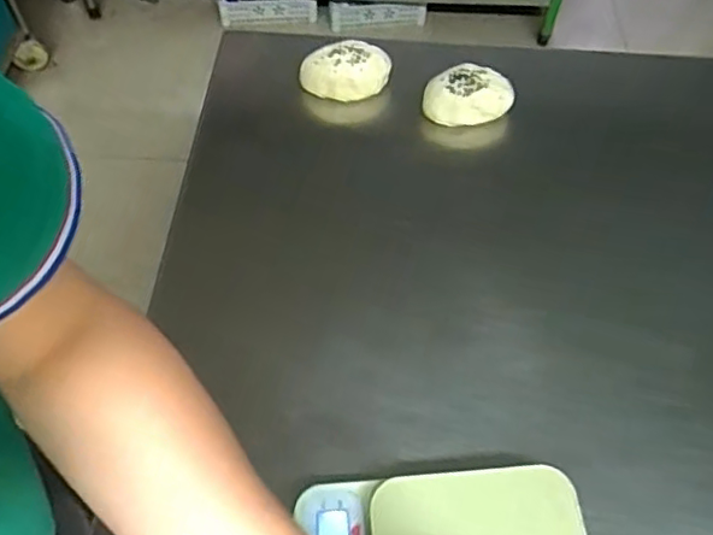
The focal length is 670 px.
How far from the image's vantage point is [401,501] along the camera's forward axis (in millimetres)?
458

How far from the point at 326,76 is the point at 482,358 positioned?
0.327 metres

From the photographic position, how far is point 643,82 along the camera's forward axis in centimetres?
74.3

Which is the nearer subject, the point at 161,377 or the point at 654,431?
the point at 161,377

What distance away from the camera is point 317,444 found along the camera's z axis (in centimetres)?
51.9

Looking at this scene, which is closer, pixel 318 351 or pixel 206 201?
pixel 318 351

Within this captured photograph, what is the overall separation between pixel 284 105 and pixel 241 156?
2.88 inches

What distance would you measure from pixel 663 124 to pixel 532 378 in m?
0.403

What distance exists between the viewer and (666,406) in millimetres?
530

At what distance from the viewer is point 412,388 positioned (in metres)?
0.538

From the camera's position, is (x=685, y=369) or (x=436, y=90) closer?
(x=685, y=369)

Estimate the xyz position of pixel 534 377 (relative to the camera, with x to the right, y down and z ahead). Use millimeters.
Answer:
(143, 88, 541)

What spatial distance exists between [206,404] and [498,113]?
44.2 cm

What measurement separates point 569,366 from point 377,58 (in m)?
0.353

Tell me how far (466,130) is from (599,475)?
0.354 meters

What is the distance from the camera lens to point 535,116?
817mm

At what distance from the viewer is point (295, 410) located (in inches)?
21.19

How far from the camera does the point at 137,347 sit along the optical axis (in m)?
0.343

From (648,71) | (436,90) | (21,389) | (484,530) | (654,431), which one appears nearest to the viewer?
(21,389)

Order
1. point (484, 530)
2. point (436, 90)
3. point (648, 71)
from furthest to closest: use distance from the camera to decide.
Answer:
point (648, 71)
point (436, 90)
point (484, 530)

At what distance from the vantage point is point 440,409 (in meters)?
0.527

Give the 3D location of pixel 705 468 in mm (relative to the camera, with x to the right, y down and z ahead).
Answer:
(260, 149, 503)

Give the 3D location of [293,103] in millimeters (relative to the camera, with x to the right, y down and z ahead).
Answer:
(-68, -179, 724)
